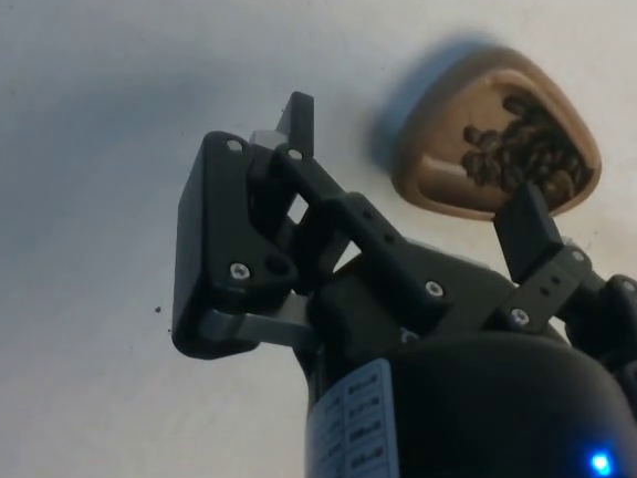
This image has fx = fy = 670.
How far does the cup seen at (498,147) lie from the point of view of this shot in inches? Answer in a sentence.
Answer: That's 12.0 inches.
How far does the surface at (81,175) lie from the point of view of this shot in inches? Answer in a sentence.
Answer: That's 12.1 inches.
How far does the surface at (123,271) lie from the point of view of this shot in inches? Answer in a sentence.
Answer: That's 13.6 inches.
